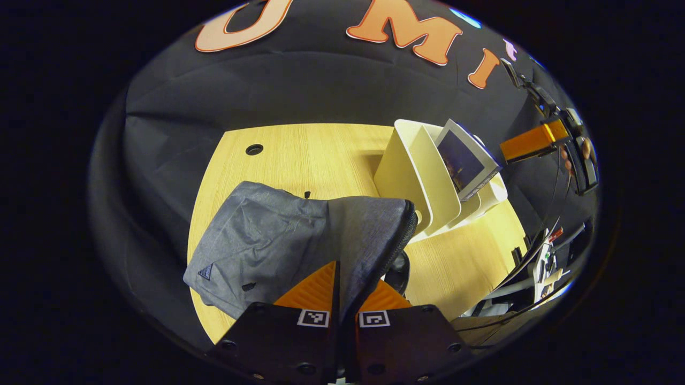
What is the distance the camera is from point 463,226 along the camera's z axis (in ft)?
1.43

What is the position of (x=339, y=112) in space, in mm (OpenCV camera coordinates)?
(-11, -348, 569)

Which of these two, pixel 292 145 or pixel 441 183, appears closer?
pixel 441 183

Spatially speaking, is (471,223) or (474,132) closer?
(471,223)

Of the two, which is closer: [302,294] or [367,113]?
[302,294]

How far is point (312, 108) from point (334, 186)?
1.129ft

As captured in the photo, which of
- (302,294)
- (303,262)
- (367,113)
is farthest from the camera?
(367,113)

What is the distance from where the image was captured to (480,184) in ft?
0.86

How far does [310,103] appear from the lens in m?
0.51

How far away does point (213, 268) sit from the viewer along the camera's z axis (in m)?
0.24

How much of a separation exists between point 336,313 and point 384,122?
0.73 metres

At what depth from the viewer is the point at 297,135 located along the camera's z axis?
56.8 cm

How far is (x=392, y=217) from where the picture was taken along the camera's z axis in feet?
0.38

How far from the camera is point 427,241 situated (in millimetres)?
393

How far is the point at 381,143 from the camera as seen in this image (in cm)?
60.1

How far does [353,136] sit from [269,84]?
0.37 m

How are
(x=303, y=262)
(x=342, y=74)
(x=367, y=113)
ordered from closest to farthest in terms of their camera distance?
(x=303, y=262)
(x=342, y=74)
(x=367, y=113)

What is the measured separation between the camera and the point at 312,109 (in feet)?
1.77

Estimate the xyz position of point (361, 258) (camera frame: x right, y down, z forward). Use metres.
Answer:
(0.013, 0.049, 0.109)

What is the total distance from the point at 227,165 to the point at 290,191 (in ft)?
0.83

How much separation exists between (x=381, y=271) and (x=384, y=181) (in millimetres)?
354

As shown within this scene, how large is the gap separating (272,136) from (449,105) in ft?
2.40

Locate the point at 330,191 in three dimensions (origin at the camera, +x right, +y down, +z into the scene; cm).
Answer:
(-2.9, -0.8, 44.0)
